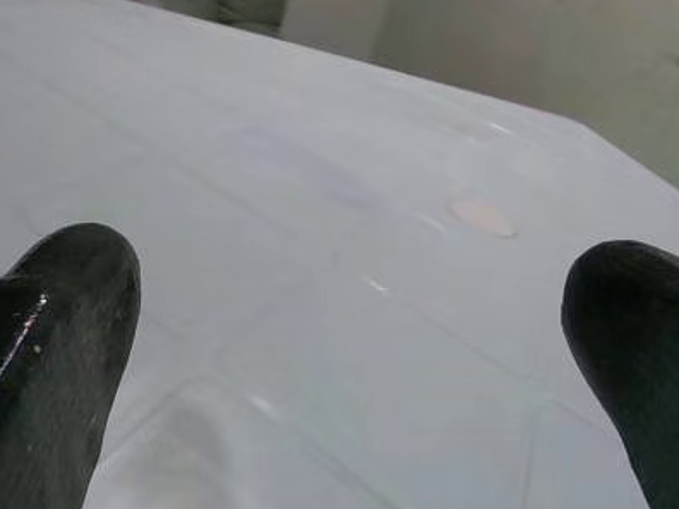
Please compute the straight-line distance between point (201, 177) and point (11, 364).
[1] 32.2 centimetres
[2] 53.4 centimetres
1
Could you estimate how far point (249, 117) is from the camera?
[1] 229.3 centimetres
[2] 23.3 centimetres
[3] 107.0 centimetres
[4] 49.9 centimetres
4
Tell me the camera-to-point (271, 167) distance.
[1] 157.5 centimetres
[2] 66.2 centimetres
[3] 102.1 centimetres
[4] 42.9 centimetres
4
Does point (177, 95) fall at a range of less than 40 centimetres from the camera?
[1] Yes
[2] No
2
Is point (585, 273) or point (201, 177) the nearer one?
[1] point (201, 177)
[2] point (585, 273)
2
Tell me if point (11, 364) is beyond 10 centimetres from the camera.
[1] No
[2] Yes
1
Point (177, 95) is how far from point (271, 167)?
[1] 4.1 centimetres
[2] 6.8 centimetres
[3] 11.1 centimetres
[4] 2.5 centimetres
3
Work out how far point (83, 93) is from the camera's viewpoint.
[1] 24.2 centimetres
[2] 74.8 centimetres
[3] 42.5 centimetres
3
